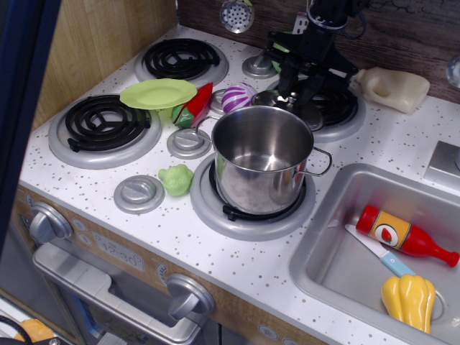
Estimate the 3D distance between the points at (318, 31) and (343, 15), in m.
0.028
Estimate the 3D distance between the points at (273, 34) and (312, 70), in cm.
5.8
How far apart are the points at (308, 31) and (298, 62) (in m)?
0.046
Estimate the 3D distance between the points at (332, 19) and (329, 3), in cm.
1.5
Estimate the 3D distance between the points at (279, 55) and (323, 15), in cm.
7.7
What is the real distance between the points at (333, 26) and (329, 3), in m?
0.021
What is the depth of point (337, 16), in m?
0.410
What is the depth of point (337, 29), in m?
0.419
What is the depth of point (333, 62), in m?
0.459
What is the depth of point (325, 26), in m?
0.417
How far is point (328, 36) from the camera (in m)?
0.432
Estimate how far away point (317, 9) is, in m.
0.421
